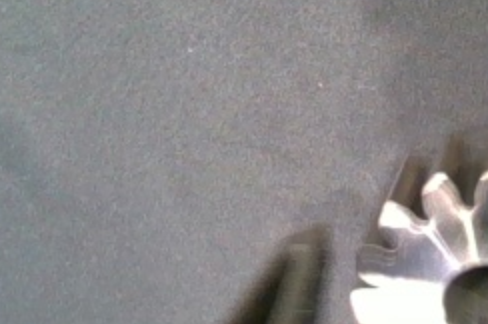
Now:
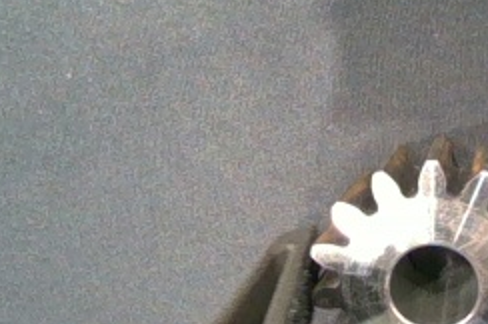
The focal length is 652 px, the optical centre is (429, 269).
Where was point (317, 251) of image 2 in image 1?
moved
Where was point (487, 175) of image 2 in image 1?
moved
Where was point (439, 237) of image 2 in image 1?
moved
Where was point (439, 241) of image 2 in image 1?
moved
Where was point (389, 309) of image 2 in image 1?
moved
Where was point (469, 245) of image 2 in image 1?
moved
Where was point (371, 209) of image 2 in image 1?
moved
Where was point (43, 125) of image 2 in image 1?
out of view
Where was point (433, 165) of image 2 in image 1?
moved
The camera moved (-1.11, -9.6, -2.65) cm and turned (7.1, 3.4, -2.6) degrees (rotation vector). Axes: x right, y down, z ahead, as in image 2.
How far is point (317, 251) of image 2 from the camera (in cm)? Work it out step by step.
Same point in image 1: it moved, so can't triangulate
Depth by eye: about 10.9 cm
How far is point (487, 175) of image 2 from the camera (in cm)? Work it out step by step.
Same point in image 1: it moved, so can't triangulate
Depth by eye: about 10.8 cm
